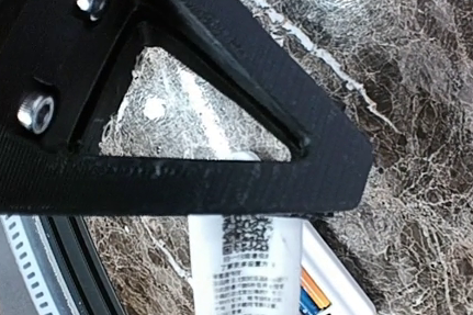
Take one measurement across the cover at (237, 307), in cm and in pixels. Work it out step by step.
True span ≈ 2.4 cm
Endpoints: (194, 307), (299, 307)
Span in pixels = 299 − 194 = 105 px
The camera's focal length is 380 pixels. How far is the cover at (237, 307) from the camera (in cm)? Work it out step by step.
Distance = focal length × true span / span in pixels = 380 × 2.4 / 105 = 8.7 cm
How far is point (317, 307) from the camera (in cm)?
20.2
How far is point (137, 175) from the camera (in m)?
0.06
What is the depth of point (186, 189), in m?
0.06
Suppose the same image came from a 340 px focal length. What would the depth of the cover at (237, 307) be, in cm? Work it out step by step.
Distance = focal length × true span / span in pixels = 340 × 2.4 / 105 = 7.8 cm
